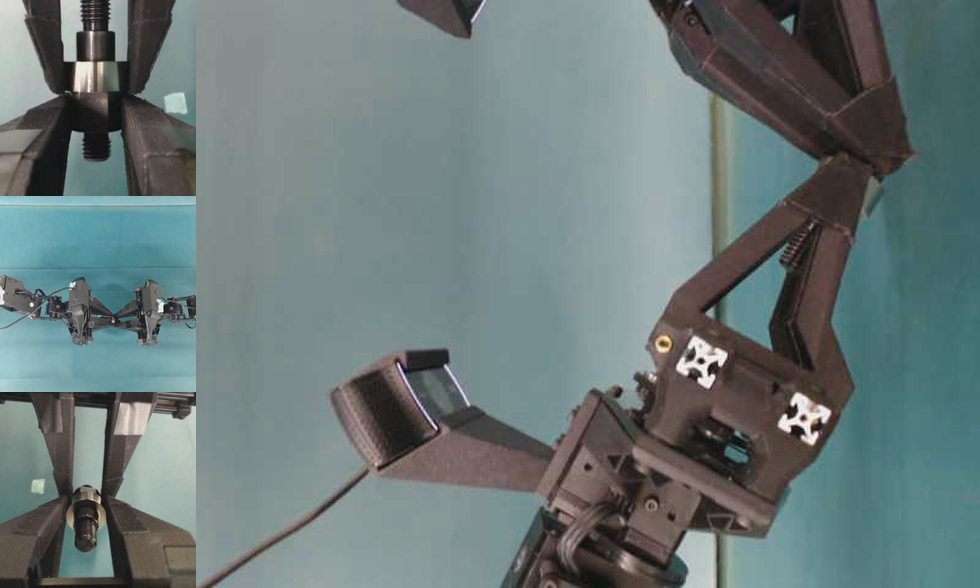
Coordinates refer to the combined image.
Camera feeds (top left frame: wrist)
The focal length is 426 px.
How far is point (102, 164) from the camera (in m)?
0.23
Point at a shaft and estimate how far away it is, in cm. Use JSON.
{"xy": [95, 6], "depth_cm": 15.3}
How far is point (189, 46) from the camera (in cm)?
24.8
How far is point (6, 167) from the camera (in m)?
0.07
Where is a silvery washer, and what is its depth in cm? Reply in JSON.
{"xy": [93, 77], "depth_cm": 14.9}
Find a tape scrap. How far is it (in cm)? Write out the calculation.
Pixel: (176, 102)
Edges: (164, 105), (186, 103)
Span in pixels = √((186 - 164)² + (105 - 103)²) = 22 px
Actual span ≈ 1.2 cm
Depth = focal length · actual span / span in pixels = 426 · 1.2 / 22 = 23.2 cm
